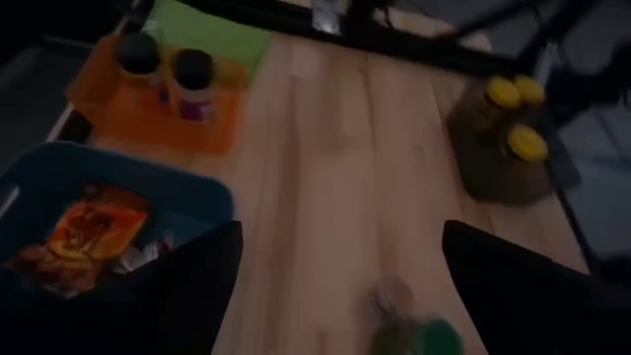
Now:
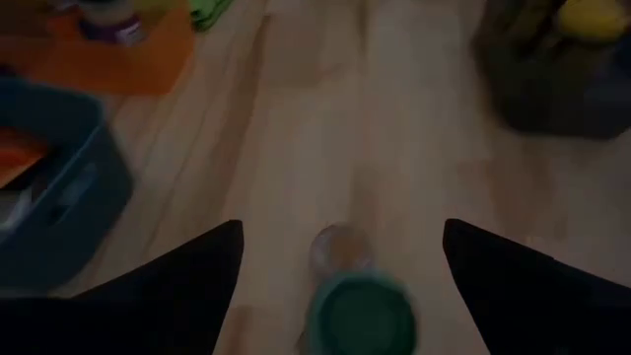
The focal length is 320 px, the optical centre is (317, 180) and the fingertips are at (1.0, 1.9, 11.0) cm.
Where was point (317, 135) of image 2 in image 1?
[352, 197]
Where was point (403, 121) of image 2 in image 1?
[407, 188]
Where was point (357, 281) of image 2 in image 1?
[435, 327]
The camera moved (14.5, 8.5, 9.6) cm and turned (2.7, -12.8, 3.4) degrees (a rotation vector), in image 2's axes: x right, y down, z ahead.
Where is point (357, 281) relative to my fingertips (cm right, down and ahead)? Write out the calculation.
Same point in image 1: (435, 327)
Lens distortion: small
With the camera's turn undone = (435, 327) rotated by (-2.7, 12.8, -3.4) degrees = (540, 355)
Disparity in x = 540 - 357 = 183 px
Pixels from centre = 540 - 317 = 223 px
Depth = (focal length · move right - pixels from centre · move ahead) / disparity = (320 · 14.5 - 223 · 9.6) / 183 = (4640 - 2140.8) / 183 = 2499.2 / 183 = 13.7 cm
Right of the camera = (x - centre x) · depth / focal length = (357 - 317) · 13.7 / 320 = 1.7 cm
Down from the camera = (y - centre y) · depth / focal length = (281 - 180) · 13.7 / 320 = 4.3 cm
From the fingertips = (right, down, depth) - fingertips = (1.7, 4.3, 13.7) - (1.0, 1.9, 11.0) = (0.7, 2.4, 2.7) cm
If I closed now, would that point be between the fingertips? no
